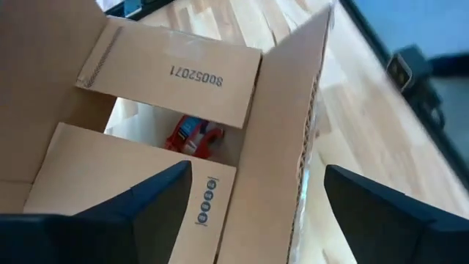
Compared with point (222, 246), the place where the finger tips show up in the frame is higher.
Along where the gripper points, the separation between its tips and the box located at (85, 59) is 18.2 centimeters.
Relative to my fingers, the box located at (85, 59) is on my left.
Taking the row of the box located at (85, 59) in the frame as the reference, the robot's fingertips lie below it.
